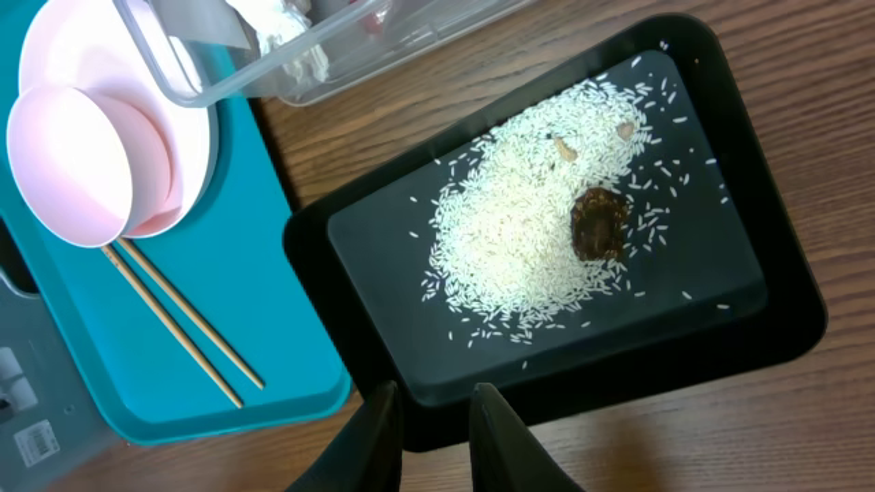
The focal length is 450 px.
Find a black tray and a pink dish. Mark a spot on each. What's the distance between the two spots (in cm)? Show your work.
Black tray: pixel (658, 347), depth ~ 27.7 cm
Pink dish: pixel (86, 149), depth ~ 36.5 cm
Difference across the image ~ 45.2 cm
Depth difference = 36.5 - 27.7 = 8.8 cm
Distance = sqrt(difference across the image**2 + depth difference**2) = sqrt(45.2**2 + 8.8**2) = 46.0 cm
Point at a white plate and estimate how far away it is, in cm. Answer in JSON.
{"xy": [79, 53], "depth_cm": 34.8}
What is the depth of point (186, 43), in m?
0.230
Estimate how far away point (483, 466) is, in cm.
7.9
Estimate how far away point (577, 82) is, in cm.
25.2
